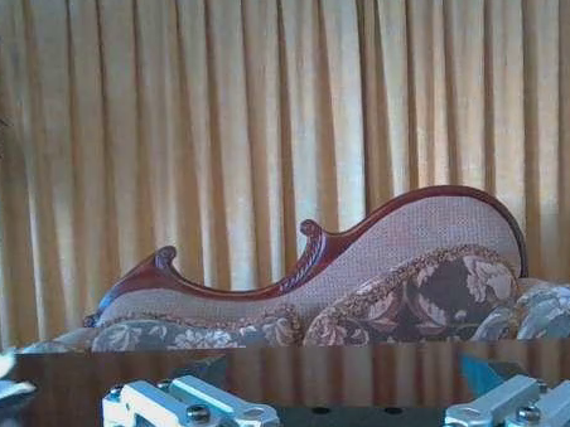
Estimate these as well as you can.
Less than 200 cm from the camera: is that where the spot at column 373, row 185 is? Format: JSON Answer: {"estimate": false}
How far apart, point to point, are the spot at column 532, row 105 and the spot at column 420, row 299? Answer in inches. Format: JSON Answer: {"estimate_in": 53.1}
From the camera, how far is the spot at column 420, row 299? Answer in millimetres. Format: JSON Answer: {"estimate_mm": 1549}
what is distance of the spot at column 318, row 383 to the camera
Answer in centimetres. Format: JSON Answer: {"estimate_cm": 55.1}
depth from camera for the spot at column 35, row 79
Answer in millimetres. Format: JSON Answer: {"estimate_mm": 2567}
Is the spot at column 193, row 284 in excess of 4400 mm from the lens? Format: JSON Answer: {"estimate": false}
